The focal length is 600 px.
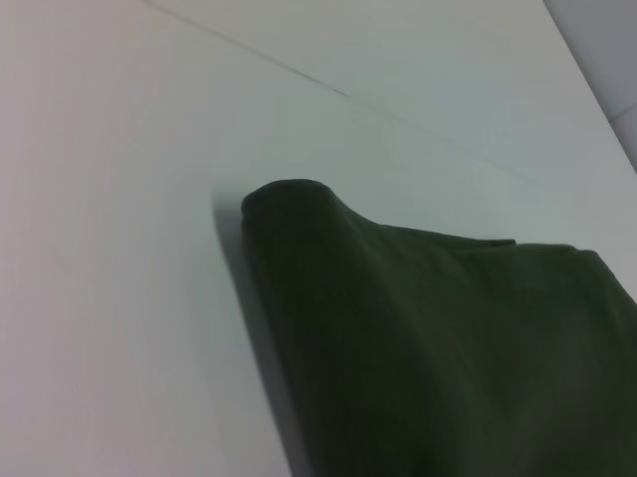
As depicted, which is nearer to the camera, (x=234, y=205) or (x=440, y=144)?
(x=234, y=205)

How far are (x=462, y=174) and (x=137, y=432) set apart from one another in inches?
12.26

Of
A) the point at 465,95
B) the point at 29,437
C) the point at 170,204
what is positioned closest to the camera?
the point at 29,437

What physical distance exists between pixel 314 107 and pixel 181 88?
90 millimetres

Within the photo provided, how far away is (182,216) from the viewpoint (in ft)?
0.767

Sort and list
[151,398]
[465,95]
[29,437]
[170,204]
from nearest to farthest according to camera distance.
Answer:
[29,437], [151,398], [170,204], [465,95]

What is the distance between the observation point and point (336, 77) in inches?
14.79

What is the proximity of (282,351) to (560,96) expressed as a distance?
614mm

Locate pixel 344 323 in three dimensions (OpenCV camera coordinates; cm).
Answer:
(1.2, 2.9, 21.8)

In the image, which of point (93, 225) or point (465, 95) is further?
point (465, 95)

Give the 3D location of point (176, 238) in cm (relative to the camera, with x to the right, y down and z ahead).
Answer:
(-5.0, -0.2, 22.6)

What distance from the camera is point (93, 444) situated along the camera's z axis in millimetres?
170

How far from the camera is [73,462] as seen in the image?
0.539ft

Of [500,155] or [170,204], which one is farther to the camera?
[500,155]

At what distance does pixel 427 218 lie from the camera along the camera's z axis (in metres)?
0.361

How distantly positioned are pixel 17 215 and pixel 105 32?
4.12 inches

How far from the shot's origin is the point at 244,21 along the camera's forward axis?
335mm

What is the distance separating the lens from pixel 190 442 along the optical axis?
0.189 meters

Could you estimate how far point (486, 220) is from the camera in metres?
0.416

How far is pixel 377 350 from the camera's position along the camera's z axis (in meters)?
0.214

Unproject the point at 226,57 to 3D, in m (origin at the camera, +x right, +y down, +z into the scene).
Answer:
(-0.043, -0.094, 0.307)

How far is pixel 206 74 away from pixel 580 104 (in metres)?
0.626

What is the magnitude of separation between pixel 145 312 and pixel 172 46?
14.1cm
